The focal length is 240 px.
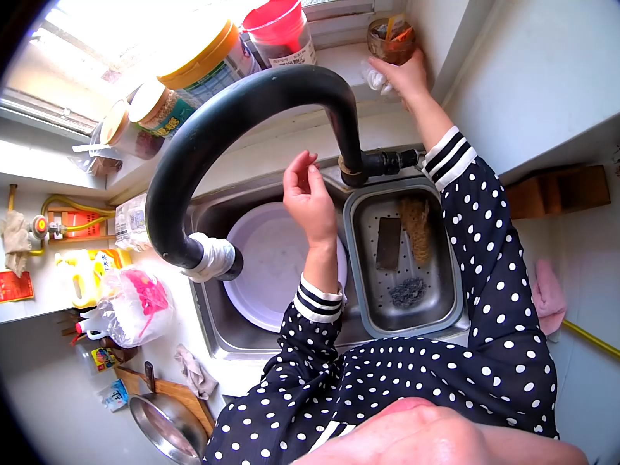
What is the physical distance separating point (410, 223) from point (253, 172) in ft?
1.19

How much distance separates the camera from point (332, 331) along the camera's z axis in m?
0.34

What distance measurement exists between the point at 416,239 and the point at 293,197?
0.31m

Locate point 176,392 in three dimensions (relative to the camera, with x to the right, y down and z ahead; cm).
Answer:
(-40.6, 45.3, 49.0)

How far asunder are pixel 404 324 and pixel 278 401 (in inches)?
15.70

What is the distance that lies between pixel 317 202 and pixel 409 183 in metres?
0.25

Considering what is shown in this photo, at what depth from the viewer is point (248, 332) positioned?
1.927 ft

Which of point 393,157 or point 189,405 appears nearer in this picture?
point 393,157

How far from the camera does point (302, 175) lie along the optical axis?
12.63 inches

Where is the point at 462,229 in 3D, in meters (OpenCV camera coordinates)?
(0.174, -0.004, 0.233)

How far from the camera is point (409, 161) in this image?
1.137 ft

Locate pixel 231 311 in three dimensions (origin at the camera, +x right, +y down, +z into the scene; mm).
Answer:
(-221, 216, 612)

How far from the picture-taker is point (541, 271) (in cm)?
31.0

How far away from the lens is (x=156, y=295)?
452 millimetres

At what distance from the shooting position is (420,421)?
60 mm

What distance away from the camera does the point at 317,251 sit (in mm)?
322

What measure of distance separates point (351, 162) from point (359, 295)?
267 millimetres

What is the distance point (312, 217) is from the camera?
306 mm

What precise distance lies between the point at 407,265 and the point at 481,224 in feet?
1.10
